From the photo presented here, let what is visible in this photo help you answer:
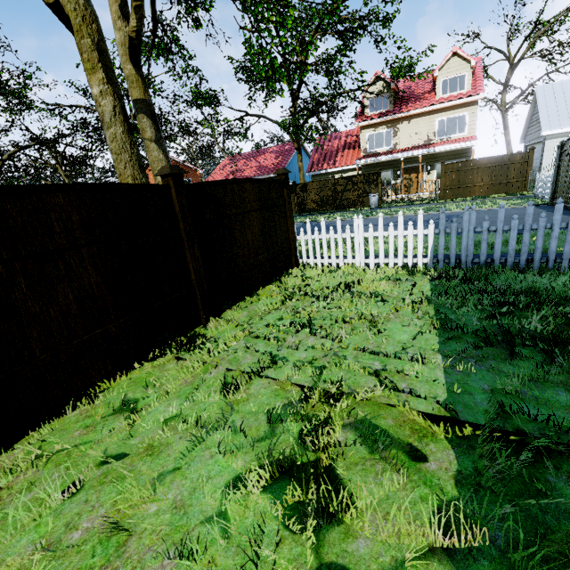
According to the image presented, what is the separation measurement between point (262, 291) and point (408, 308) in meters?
2.69

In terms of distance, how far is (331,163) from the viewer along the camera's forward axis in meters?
25.8

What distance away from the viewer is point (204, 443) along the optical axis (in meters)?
2.17

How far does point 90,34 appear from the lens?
448 cm

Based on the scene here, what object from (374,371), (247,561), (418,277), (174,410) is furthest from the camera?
(418,277)

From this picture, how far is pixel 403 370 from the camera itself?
8.67 ft

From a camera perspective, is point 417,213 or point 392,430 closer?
point 392,430

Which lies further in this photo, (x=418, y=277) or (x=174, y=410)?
(x=418, y=277)

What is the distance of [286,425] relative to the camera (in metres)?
2.24

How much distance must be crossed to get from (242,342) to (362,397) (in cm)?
172

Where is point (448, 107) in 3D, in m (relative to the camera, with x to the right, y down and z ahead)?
(11.60, -12.61, 20.23)

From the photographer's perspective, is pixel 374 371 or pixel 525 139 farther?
pixel 525 139

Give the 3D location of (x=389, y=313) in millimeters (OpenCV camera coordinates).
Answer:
(1368, 367, 3727)

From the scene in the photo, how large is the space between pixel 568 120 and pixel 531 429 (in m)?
25.6

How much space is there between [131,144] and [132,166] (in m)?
0.37

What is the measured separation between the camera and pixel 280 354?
10.7ft

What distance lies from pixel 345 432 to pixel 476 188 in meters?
20.8

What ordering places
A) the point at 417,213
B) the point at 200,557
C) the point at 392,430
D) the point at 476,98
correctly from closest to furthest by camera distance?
1. the point at 200,557
2. the point at 392,430
3. the point at 417,213
4. the point at 476,98

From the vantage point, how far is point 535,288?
12.1ft

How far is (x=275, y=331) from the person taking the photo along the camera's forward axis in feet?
12.5

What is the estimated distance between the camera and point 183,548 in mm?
1484

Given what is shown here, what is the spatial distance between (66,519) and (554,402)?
11.1 ft

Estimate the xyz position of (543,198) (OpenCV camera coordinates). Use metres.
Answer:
(12.55, -4.21, 13.82)
